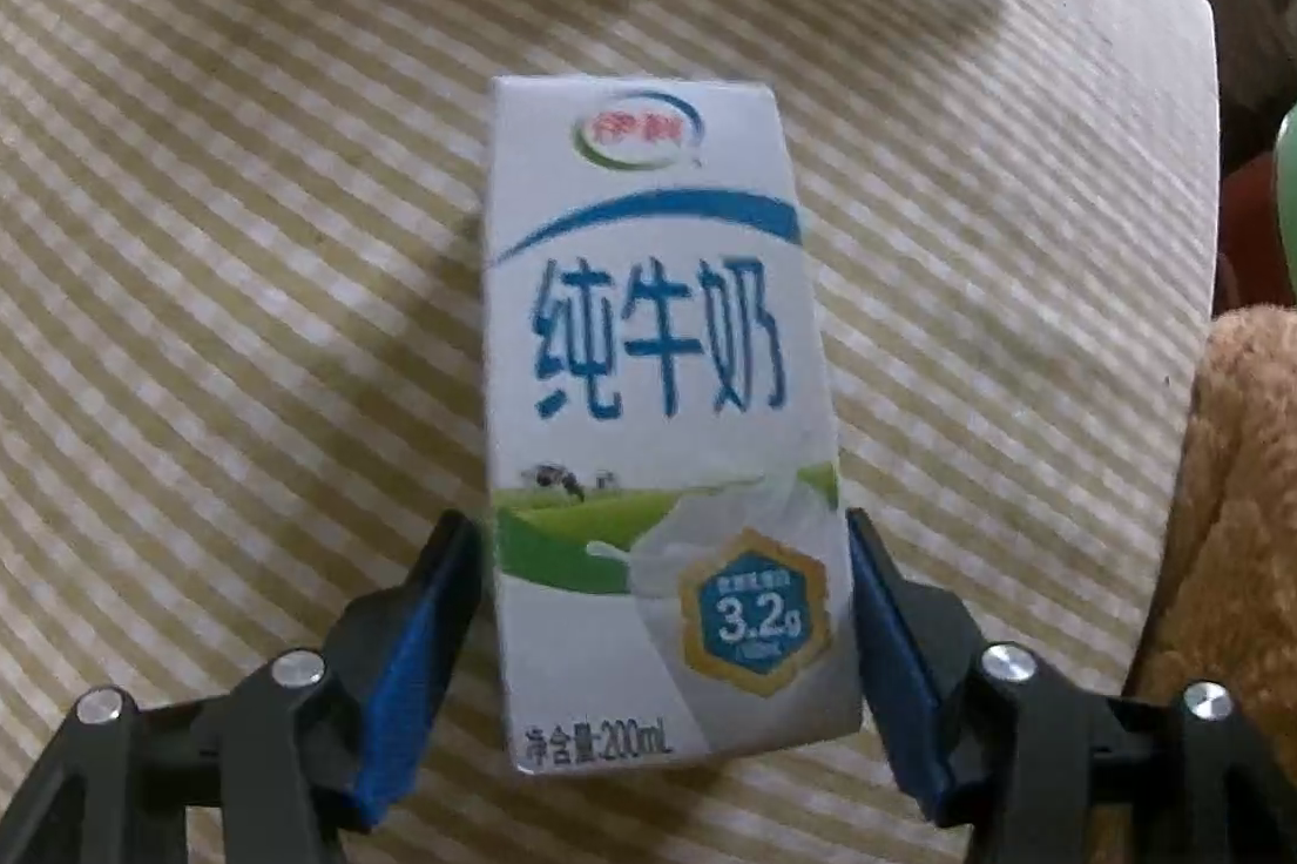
Input: dist the milk carton at (655, 414) to the table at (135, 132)? [centimeters] Leave out the unit.
Output: 14.1
Input: Which one is deeper in the image, the milk carton or the table?
Output: table
Input: The milk carton width? [centimeters] Leave out the unit.
Output: 5.1
